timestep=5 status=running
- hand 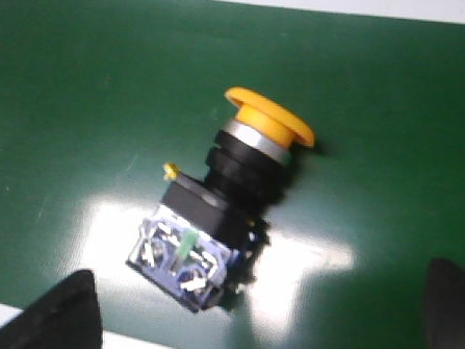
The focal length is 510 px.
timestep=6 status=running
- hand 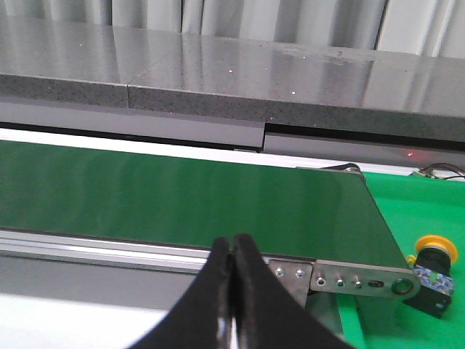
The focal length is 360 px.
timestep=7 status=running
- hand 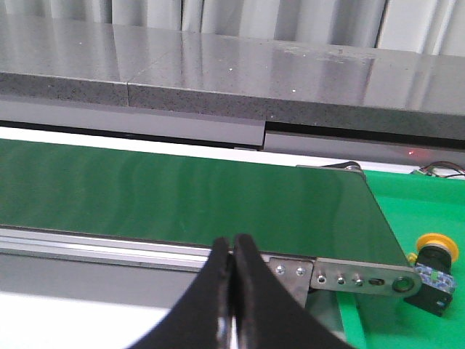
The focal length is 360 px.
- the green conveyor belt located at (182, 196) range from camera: 33.9 centimetres
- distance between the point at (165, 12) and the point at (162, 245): 96.4 centimetres
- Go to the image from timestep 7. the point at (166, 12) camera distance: 107.6 centimetres
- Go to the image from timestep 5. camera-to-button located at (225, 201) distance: 17.9 centimetres
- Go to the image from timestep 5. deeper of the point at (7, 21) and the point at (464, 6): The point at (7, 21)
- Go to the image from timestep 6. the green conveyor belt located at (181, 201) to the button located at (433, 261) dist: 24.7 centimetres
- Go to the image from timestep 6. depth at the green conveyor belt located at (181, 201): 33.6 centimetres
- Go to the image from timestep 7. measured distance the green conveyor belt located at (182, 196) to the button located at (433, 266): 24.5 centimetres
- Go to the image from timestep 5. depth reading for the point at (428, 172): 19.9 centimetres
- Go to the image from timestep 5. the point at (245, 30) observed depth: 22.9 centimetres
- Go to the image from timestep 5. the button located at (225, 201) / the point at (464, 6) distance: 13.4 centimetres
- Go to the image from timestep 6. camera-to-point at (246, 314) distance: 7.4 centimetres
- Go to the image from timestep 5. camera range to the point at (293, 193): 20.9 centimetres
